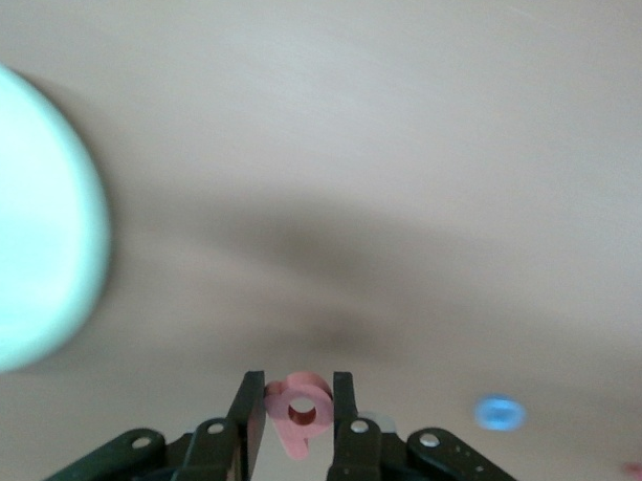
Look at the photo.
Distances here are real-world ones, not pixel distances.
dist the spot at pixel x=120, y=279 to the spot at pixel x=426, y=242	20 centimetres
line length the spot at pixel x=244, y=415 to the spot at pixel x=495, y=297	20 centimetres
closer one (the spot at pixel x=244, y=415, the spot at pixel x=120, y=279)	the spot at pixel x=244, y=415
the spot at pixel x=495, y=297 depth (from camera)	27 centimetres
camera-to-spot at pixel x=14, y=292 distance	26 centimetres
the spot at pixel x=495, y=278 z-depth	27 centimetres
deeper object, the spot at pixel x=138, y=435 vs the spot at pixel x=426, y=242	the spot at pixel x=426, y=242
